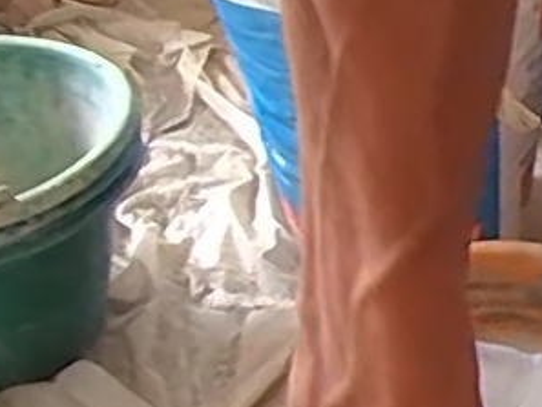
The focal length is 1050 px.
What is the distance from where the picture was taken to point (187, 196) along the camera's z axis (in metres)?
1.014

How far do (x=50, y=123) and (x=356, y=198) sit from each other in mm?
632

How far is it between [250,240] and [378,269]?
0.660 m

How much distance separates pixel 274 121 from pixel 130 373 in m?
0.239

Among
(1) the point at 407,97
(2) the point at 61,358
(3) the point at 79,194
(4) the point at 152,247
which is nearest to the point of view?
(1) the point at 407,97

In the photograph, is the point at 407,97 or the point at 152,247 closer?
the point at 407,97

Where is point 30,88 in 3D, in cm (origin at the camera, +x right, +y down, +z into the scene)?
(-19.4, -9.2, 86.5)

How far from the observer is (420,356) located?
273 millimetres

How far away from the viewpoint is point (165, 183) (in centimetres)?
104.0

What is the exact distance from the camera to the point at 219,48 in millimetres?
1253

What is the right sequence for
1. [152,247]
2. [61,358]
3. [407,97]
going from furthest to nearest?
1. [152,247]
2. [61,358]
3. [407,97]

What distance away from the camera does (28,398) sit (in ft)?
2.564

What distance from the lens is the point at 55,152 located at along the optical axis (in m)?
0.886

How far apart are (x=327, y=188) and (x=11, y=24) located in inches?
44.01

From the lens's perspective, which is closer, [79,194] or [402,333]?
[402,333]

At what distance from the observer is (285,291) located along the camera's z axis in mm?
875

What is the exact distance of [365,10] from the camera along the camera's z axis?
26.6cm

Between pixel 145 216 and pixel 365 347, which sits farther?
pixel 145 216

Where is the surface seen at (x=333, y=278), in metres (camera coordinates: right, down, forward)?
(0.017, 0.021, 0.289)

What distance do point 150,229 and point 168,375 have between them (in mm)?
182

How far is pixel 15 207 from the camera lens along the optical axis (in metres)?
0.675

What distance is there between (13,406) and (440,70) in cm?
59.5

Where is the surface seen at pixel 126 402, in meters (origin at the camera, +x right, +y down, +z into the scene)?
(-0.104, 0.143, 0.759)
